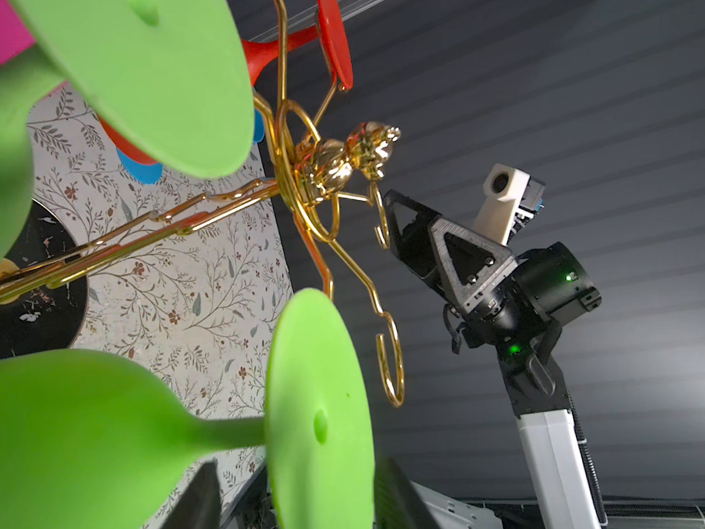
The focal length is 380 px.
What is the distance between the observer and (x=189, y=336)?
1.585 feet

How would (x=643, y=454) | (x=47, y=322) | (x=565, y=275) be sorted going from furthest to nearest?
(x=643, y=454), (x=565, y=275), (x=47, y=322)

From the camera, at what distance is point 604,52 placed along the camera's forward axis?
713 millimetres

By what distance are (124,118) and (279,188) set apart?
0.114m

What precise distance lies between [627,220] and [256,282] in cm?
65.2

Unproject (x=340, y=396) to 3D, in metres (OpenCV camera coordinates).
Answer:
(-0.005, 0.039, 0.120)

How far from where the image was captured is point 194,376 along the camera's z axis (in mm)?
477

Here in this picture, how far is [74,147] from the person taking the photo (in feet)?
1.212

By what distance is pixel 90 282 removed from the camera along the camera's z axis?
0.358 metres

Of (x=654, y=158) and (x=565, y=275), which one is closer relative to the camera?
(x=565, y=275)

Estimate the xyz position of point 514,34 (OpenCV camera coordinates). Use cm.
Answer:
(28.4, -38.9, 74.0)

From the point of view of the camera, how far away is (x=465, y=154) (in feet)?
2.553

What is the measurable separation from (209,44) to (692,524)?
0.997 metres

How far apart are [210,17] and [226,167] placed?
1.76 inches

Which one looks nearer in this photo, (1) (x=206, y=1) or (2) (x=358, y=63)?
(1) (x=206, y=1)

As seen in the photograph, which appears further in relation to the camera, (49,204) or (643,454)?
(643,454)

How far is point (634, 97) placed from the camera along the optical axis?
27.98 inches

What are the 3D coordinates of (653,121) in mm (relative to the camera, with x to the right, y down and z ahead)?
(485, -221, 708)

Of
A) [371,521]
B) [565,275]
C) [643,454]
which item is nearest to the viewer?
[371,521]

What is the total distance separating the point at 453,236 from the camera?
0.356m

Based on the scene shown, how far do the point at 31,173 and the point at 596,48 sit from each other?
0.850m

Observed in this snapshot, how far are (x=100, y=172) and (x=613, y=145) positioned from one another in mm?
800

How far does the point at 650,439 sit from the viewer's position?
759 mm
